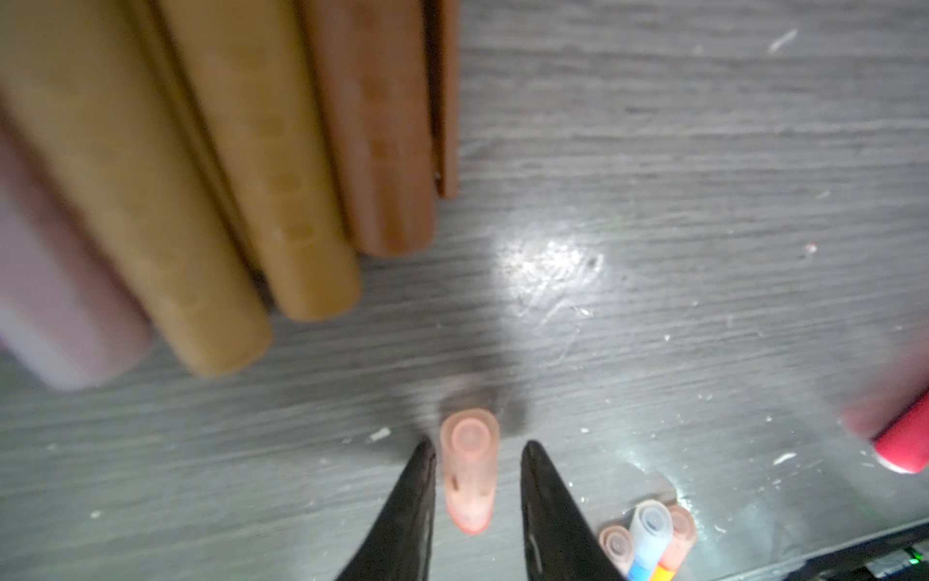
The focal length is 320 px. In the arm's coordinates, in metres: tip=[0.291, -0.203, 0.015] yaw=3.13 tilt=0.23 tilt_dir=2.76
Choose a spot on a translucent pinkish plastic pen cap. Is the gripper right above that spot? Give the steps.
Translucent pinkish plastic pen cap: at (469, 434)
Spot straight below the gripper: (472, 463)
Error right in the image ~ -0.001 m
Error up in the image ~ 0.018 m
Image right, in the arm's axes = (cos(yaw), sin(yaw)) = (cos(3.13), sin(3.13)) = (-1.000, 0.012)
Image up, in the arm's axes = (-sin(yaw), cos(yaw)) = (-0.012, -1.000)
Move = error right * image right + error up * image up = -0.001 * (-1.000, 0.012) + 0.018 * (-0.012, -1.000) = (0.001, -0.018) m
New position = tip + move = (0.291, -0.203) + (0.001, -0.018) = (0.292, -0.221) m
Distance to move = sqrt(0.001**2 + (-0.018)**2) = 0.018 m
Lined up (within 0.02 m)? 0.018 < 0.02, so yes
